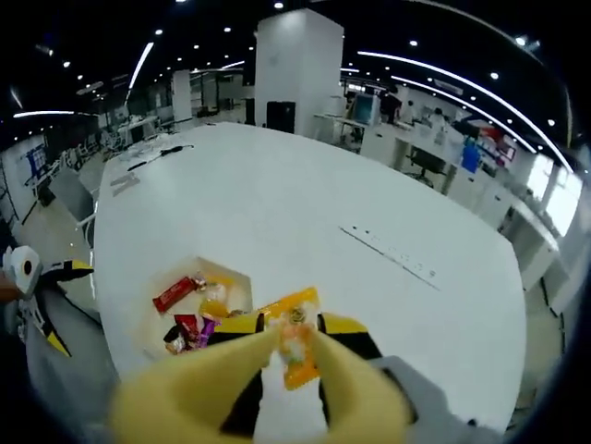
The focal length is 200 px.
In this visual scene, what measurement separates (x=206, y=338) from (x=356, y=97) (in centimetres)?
252.2

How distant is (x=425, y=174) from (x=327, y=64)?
2340 mm

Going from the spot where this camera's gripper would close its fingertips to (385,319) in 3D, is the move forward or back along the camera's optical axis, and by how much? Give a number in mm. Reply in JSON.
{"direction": "forward", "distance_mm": 150}

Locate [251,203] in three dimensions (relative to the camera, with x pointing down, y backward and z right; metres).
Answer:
(-0.058, -0.516, -0.106)

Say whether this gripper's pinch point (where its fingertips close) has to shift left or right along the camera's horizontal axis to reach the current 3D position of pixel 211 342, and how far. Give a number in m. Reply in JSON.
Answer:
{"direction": "left", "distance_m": 0.047}

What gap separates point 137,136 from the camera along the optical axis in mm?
3233

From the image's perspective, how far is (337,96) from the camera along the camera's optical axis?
207.6 cm

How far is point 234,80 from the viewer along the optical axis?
16.056 ft

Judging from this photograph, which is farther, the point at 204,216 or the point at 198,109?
the point at 198,109

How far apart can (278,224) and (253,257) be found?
115mm

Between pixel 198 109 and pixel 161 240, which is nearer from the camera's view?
pixel 161 240

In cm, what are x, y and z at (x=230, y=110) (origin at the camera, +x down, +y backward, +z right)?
(-370.4, -523.8, -194.4)

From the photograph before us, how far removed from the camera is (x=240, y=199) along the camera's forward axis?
530 millimetres

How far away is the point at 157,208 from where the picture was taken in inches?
18.78

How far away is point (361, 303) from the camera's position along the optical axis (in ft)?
0.997

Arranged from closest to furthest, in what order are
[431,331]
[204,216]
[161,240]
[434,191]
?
[431,331] → [161,240] → [204,216] → [434,191]

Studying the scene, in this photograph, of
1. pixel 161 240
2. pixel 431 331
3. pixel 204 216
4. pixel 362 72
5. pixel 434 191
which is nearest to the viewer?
pixel 431 331

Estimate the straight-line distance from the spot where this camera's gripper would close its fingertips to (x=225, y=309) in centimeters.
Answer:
19.1

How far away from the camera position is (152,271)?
31.6 centimetres

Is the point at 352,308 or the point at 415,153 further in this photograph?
the point at 415,153

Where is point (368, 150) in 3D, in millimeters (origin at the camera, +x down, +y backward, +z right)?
(-876, -2007, 911)

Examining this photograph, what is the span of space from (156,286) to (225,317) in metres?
0.143

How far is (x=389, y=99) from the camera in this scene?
2948 millimetres

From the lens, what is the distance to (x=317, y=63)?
2.101m

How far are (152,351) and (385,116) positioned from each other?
12.500 ft

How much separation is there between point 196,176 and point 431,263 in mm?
791

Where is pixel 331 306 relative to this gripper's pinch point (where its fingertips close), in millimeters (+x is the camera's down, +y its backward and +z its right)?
(81, -173, 58)
